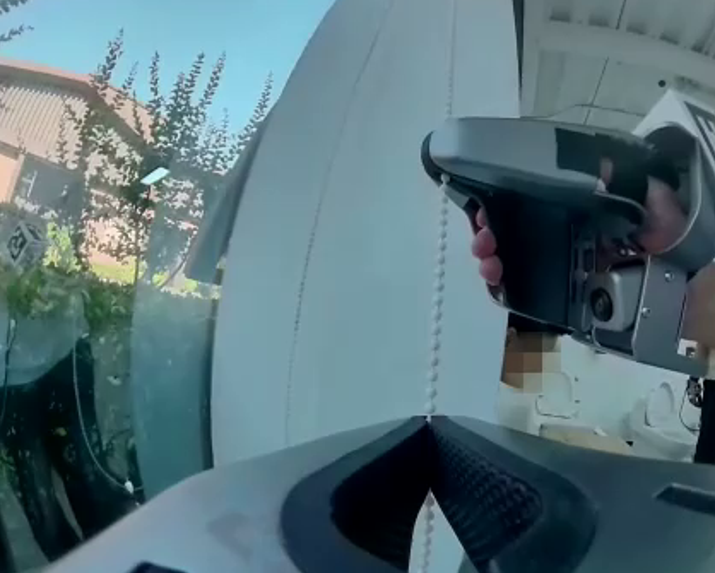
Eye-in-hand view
Prompt: Compare the spot at pixel (563, 250) with the spot at pixel (558, 399): which one is closer to the camera?
Response: The spot at pixel (563, 250) is closest.

Prompt: Please tell me the depth of the spot at pixel (584, 134) as seen from the camera.
Response: Maybe 7.2 centimeters.

Prompt: How far does the camera sit from the spot at pixel (544, 259)?
Response: Somewhere near 11.7 centimeters.

Prompt: I need to know which is nearer the camera, the spot at pixel (635, 283) or the spot at pixel (488, 243).
Response: The spot at pixel (635, 283) is closer.

